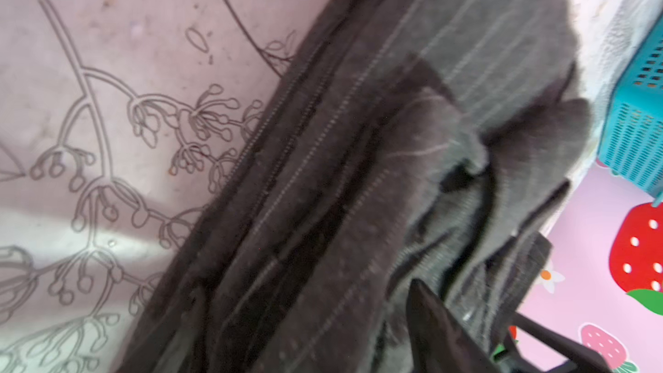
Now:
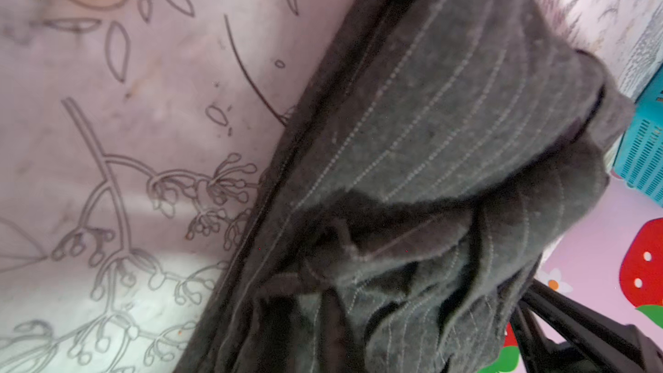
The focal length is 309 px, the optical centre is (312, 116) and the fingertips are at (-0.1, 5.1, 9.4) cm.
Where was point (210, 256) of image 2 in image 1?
[195, 197]
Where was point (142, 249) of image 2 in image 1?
[124, 179]
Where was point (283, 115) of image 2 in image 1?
[264, 50]
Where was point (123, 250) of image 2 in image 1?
[104, 177]
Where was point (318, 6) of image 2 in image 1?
out of view
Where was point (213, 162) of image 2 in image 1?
[194, 91]
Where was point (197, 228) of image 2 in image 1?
[180, 163]
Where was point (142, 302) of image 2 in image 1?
[126, 241]
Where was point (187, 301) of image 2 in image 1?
[172, 245]
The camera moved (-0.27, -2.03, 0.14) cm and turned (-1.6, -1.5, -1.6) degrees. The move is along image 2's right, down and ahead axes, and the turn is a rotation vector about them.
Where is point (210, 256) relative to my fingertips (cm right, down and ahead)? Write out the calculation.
Same point in image 1: (195, 197)
Lens distortion: small
Corrected for the turn = (195, 197) rotated by (1.6, 1.5, 1.6) degrees = (203, 184)
Parallax in y = 184 - 256 = -72 px
Pixels from centre = 184 - 116 = 68 px
Depth = (focal length * move down - pixels from centre * move ahead) / parallax = (309 * (-2.03) - 68 * 0.14) / (-72) = (-627.27 - 9.52) / (-72) = -636.79 / (-72) = 8.8 cm
Right of the camera ≈ -2.9 cm
Down from the camera ≈ 3.7 cm
Offset = (right, down, depth) - fingertips = (-2.9, 3.7, 8.8) - (-0.1, 5.1, 9.4) = (-2.8, -1.4, -0.6) cm
Would the fingertips close on that exact spot? maybe
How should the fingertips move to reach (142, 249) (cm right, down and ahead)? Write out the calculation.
Same point in image 1: (124, 179)
Lens distortion: small
Corrected for the turn = (124, 179) rotated by (1.6, 1.5, 1.6) degrees = (134, 164)
Parallax in y = 164 - 249 = -85 px
Pixels from centre = 164 - 116 = 48 px
Depth = (focal length * move down - pixels from centre * move ahead) / parallax = (309 * (-2.03) - 48 * 0.14) / (-85) = (-627.27 - 6.72) / (-85) = -633.99 / (-85) = 7.5 cm
Right of the camera ≈ -4.1 cm
Down from the camera ≈ 3.0 cm
Offset = (right, down, depth) - fingertips = (-4.1, 3.0, 7.5) - (-0.1, 5.1, 9.4) = (-4.0, -2.1, -1.9) cm
Would the fingertips close on that exact spot? no
